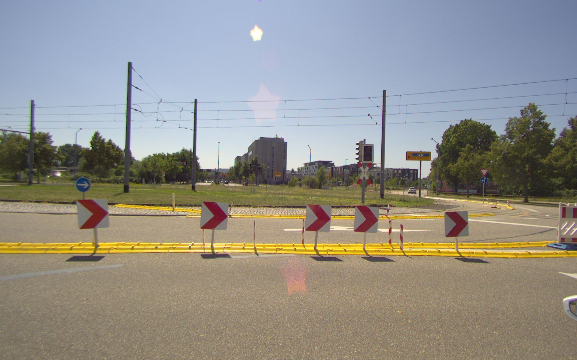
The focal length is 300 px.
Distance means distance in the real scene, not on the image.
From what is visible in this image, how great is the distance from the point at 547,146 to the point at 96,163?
76340mm

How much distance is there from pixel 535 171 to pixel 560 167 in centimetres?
258

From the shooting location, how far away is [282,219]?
901 centimetres

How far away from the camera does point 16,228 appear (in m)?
6.48

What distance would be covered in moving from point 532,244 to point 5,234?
11.1 metres

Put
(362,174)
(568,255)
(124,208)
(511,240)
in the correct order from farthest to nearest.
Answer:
(362,174) > (511,240) > (568,255) > (124,208)

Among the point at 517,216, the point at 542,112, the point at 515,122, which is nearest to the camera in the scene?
the point at 517,216

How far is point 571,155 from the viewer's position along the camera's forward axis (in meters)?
33.5

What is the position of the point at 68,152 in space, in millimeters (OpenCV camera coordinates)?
(-41975, -5373, 55998)

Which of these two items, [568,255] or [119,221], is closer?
[119,221]

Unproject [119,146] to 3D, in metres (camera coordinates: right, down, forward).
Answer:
(-36.27, -7.31, 62.80)

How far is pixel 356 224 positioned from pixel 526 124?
4661cm

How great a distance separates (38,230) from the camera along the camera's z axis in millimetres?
6261

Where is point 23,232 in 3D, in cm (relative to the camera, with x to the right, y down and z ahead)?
(-541, 98, 599)

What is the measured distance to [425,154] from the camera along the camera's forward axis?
25.7 m

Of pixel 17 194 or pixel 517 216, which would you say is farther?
pixel 517 216

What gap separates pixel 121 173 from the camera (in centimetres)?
7393

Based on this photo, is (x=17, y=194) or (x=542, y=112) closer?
(x=17, y=194)

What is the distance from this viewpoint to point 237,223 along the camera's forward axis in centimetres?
582

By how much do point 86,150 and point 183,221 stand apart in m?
65.1

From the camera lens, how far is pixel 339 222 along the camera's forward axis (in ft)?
19.4

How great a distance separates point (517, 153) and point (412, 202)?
1374 inches

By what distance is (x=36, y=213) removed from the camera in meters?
8.32
